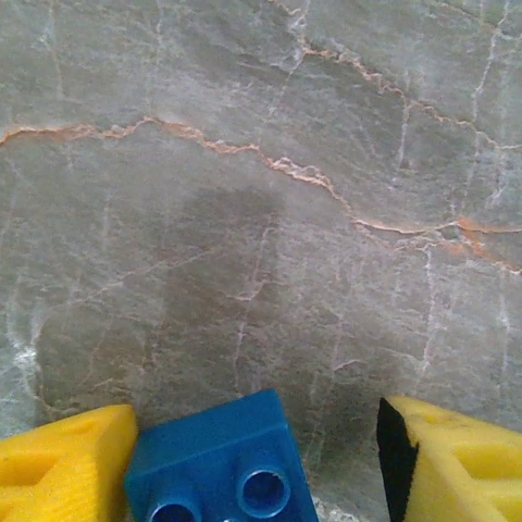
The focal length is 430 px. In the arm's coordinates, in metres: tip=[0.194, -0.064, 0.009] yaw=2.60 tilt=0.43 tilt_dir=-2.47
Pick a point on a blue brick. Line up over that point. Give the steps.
Blue brick: at (209, 462)
Going straight down, the gripper lands at: (262, 420)
Offset right in the image ≈ -0.012 m
Offset up in the image ≈ 0.000 m
Image right, in the arm's axes = (cos(yaw), sin(yaw)) = (cos(2.60), sin(2.60)) = (-0.857, 0.516)
Image up, in the arm's axes = (-sin(yaw), cos(yaw)) = (-0.516, -0.857)
Move = offset right × image right + offset up × image up = -0.012 × (-0.857, 0.516) + 0.000 × (-0.516, -0.857) = (0.010, -0.006) m
Target = tip + move = (0.194, -0.064) + (0.010, -0.006) = (0.204, -0.070) m
Length of the move = √(0.010² + (-0.006)²) = 0.012 m
Lined up already (within 0.02 m)? 0.012 < 0.02, so yes
